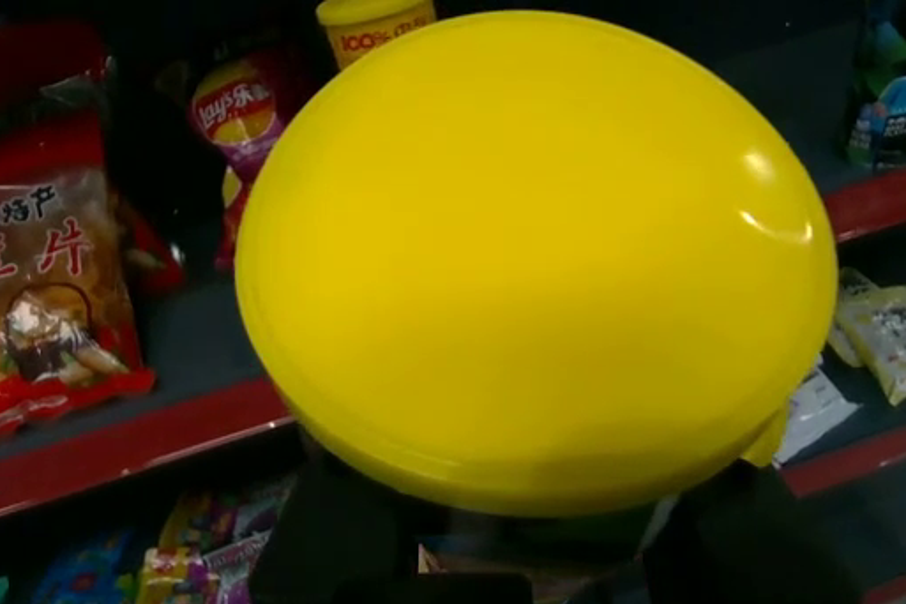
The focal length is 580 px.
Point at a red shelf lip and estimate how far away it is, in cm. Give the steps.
Pixel: (6, 486)
Edges: (84, 434), (100, 483)
Span in pixels = √((100 - 84)² + (483 - 434)²) = 52 px
Actual span ≈ 3.9 cm
Distance from the camera = focal length · actual span / span in pixels = 580 · 3.9 / 52 = 43.5 cm
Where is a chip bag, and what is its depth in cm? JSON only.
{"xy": [34, 354], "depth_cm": 42.8}
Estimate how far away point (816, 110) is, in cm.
54.5
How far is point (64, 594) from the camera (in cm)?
78.9
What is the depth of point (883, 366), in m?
0.784
